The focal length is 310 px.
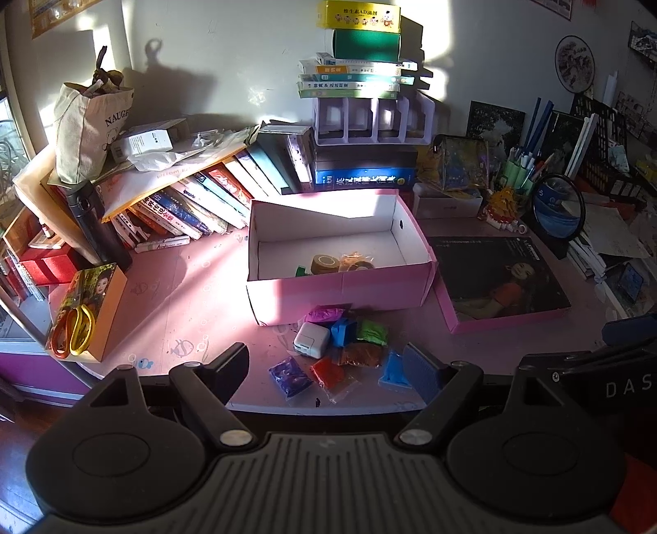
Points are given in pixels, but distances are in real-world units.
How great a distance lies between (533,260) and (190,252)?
735mm

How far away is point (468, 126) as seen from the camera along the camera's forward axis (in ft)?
2.26

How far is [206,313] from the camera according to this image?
0.50m

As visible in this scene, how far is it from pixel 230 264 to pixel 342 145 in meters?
0.33

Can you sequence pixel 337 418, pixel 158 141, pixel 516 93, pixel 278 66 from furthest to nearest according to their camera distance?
pixel 516 93, pixel 278 66, pixel 158 141, pixel 337 418

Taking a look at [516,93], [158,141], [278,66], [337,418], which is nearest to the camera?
[337,418]

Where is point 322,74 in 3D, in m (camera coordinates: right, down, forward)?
(-0.008, -0.375, 0.492)

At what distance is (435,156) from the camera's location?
625 millimetres

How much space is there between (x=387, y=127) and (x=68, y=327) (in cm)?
80.5

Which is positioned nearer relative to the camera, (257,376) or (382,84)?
(257,376)

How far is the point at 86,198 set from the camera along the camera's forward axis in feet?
1.36

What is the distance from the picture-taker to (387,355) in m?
0.45

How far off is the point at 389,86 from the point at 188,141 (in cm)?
42.0

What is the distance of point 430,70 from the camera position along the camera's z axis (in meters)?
0.58

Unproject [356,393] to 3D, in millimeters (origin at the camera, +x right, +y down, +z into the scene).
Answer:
(43, 170, 411)

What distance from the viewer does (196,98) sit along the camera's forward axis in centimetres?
55.8

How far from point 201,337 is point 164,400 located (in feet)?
1.37

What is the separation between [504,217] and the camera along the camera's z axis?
0.65 metres

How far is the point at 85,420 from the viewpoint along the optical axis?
52 mm

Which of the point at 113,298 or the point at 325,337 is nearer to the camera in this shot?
the point at 325,337

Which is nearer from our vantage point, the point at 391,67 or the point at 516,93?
the point at 391,67

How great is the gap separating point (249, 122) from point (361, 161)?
10.83 inches

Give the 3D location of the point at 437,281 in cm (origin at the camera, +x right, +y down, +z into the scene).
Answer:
(20.1, 1.5, 52.9)
